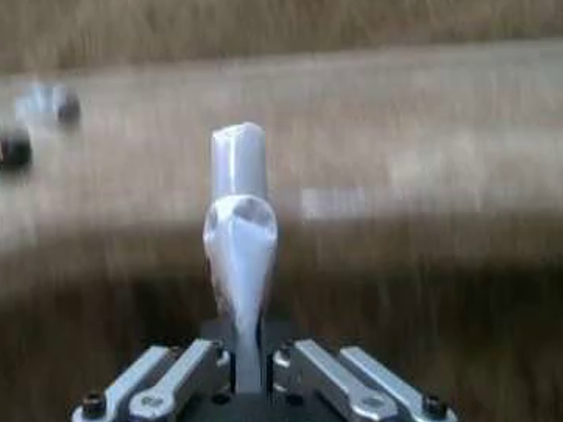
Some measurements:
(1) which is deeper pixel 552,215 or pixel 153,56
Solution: Pixel 153,56
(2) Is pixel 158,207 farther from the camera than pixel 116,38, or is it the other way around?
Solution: Pixel 116,38
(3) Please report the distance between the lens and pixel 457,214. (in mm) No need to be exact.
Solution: Approx. 340 mm
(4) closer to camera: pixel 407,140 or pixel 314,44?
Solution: Pixel 407,140
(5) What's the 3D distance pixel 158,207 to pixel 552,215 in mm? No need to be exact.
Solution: Approx. 254 mm
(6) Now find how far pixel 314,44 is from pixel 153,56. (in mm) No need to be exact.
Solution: Approx. 216 mm
